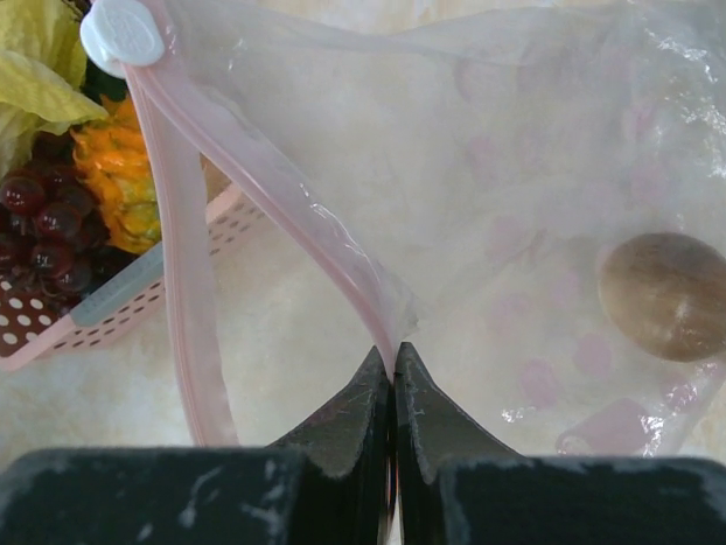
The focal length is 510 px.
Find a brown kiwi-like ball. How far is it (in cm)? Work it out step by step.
Position in the image: (674, 298)
Edge pixels: (631, 339), (718, 253)
Span in pixels = sqrt((718 - 631)^2 + (339 - 253)^2) = 122 px
Real span ≈ 7.6 cm
Depth = focal length * real span / span in pixels = 510 * 7.6 / 122 = 31.8 cm
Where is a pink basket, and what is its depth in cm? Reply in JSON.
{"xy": [27, 333], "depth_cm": 33.8}
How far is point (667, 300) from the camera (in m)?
0.318
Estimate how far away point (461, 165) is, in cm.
35.4
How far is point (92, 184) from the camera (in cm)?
29.7
